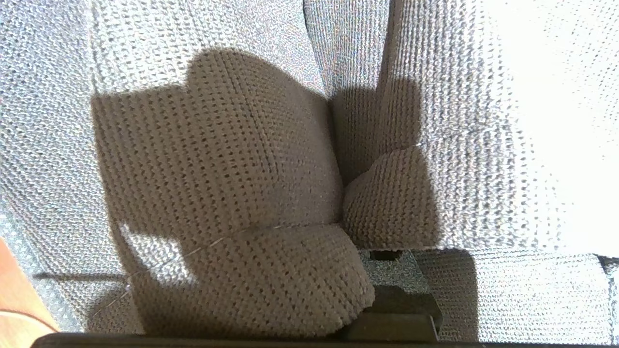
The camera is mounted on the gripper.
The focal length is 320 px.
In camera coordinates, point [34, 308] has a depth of 55.7 cm.
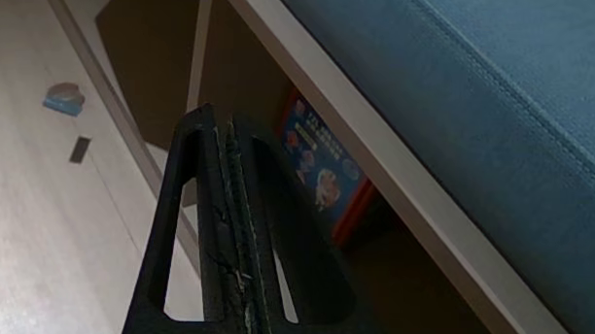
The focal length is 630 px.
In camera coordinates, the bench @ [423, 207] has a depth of 38.9 cm.
